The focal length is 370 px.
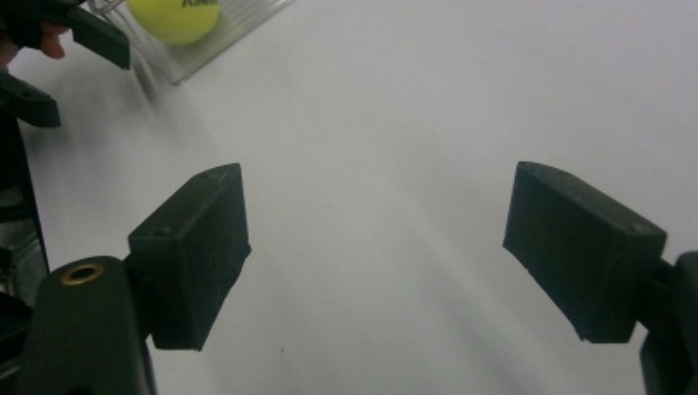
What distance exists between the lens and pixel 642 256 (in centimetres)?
6.9

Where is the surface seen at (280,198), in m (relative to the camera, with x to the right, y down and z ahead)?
(-0.041, 0.000, 0.223)

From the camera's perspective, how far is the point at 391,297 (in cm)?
17.9

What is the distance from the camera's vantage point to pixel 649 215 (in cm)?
16.2

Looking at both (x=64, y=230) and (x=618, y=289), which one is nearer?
(x=618, y=289)

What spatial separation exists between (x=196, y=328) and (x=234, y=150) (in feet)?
0.634

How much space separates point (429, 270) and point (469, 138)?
77 mm

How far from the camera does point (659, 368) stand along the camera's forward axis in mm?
65

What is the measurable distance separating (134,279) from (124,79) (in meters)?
0.324

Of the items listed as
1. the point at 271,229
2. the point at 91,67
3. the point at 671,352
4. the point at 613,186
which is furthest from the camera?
the point at 91,67

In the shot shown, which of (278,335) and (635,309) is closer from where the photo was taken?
(635,309)

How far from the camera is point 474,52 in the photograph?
228 mm

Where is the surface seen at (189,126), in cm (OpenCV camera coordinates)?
(-11.8, -5.3, 27.6)

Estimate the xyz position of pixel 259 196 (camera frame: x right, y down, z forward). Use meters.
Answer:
(-0.054, -0.001, 0.228)

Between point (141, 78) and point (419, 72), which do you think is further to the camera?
point (141, 78)

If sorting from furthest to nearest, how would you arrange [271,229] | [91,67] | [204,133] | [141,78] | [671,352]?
1. [91,67]
2. [141,78]
3. [204,133]
4. [271,229]
5. [671,352]

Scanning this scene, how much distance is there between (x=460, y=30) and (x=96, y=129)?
29.5cm

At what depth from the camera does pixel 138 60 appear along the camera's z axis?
333 mm

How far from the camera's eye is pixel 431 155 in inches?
8.13

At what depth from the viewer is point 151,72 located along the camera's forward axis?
0.318 metres

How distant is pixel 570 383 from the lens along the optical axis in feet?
0.478

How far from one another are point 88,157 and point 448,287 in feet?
0.957

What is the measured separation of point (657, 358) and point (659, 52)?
0.648ft
